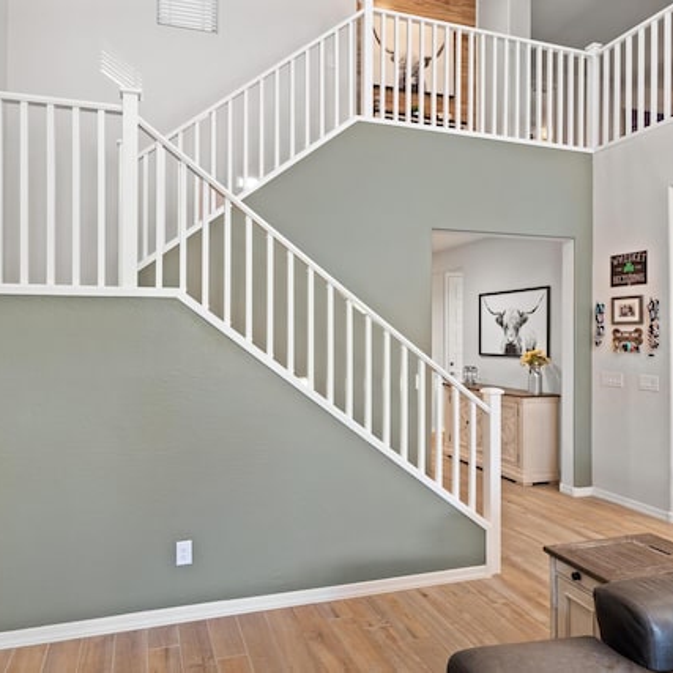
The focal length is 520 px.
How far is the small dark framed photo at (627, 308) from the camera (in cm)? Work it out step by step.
Edge pixels: (611, 309), (643, 309)
Actual size ≈ 27.2 cm
Apparent size = 643 - 611 = 32 px
Distance = focal length × actual size / apparent size = 520 × 27.2 / 32 = 442.0 cm
